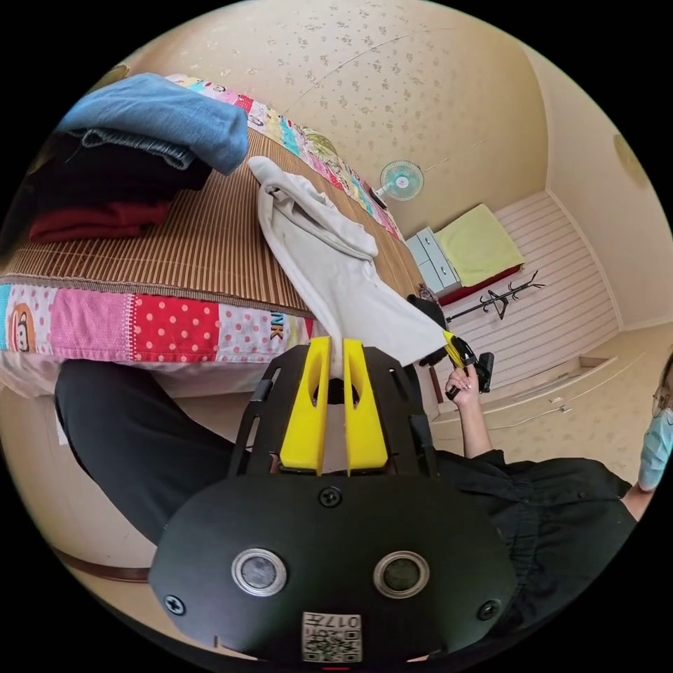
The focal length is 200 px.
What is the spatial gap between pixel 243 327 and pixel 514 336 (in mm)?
3564

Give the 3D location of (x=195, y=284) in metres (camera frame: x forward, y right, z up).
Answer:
(0.251, -0.221, 0.092)

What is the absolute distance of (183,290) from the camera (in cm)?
23.3

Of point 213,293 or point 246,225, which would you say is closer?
point 213,293

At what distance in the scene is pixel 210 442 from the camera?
9.33 inches

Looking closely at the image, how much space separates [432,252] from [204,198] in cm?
306.1

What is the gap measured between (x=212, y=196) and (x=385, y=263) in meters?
0.913

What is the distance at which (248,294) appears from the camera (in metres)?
0.322

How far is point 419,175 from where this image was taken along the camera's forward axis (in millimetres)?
1454

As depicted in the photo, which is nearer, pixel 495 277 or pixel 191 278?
pixel 191 278

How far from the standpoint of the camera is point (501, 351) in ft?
8.216

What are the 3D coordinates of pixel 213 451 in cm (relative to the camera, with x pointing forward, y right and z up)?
(22.3, -17.8, -15.2)

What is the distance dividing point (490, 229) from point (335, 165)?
8.305ft

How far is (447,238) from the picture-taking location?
2.589m

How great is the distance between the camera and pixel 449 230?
255.6cm

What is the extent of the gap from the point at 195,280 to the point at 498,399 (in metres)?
3.670

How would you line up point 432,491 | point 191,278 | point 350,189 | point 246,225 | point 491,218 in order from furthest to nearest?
1. point 491,218
2. point 350,189
3. point 246,225
4. point 191,278
5. point 432,491

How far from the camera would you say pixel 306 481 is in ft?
0.165

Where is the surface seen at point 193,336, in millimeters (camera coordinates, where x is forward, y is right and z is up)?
(249, -217, 11)

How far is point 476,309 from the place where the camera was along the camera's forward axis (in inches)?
105.74

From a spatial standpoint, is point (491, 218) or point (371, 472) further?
point (491, 218)

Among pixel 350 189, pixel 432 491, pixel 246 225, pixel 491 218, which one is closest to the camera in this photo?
pixel 432 491

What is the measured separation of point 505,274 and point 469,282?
687mm
